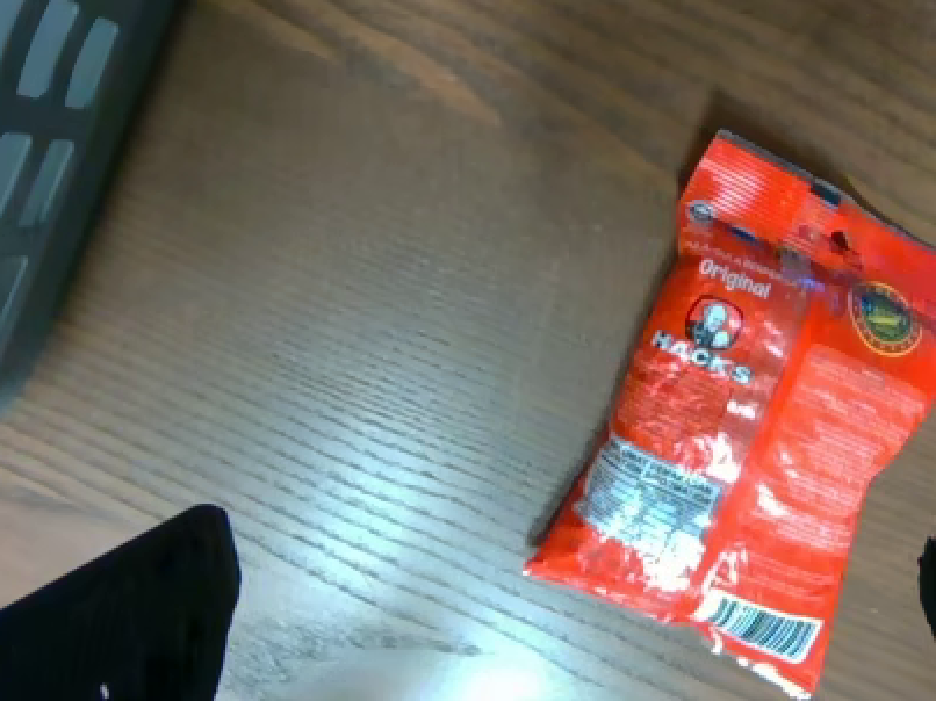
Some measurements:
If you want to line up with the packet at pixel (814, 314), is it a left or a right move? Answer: Pretty sure it's right.
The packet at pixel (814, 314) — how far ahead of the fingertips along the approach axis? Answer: Looks like 14.5 cm.
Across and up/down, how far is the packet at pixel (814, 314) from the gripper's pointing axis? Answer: It's 7.8 cm to the right and 4.4 cm down in the gripper's frame.
